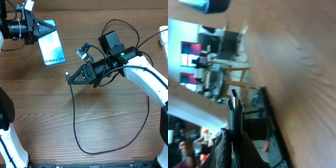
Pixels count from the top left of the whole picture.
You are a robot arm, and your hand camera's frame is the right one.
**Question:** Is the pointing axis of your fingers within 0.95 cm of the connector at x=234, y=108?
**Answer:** No

